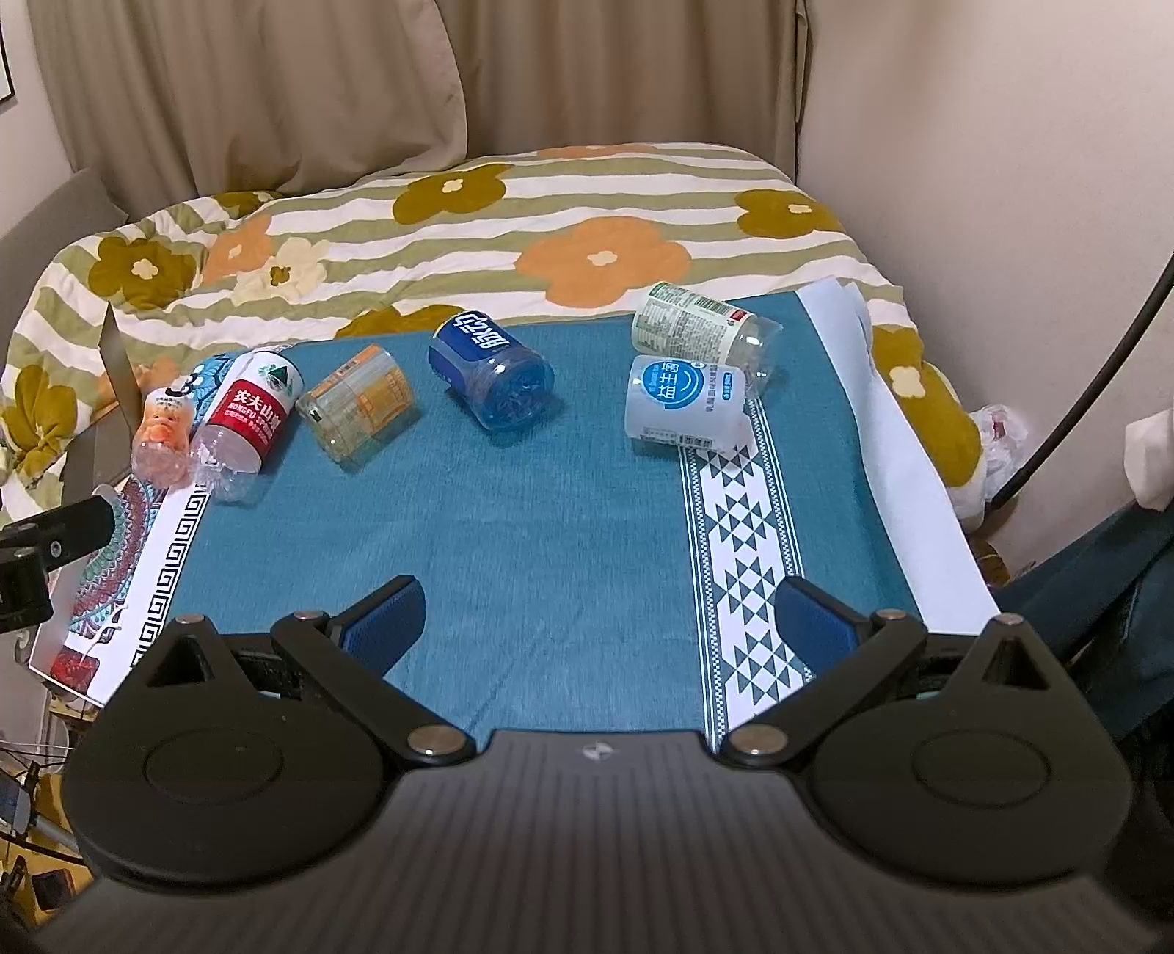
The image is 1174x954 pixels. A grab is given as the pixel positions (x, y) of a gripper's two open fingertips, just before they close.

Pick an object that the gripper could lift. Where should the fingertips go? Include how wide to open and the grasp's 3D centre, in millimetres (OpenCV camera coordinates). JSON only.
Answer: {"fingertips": [[624, 396], [749, 425]], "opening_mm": 89, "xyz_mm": [61, -28, 366]}

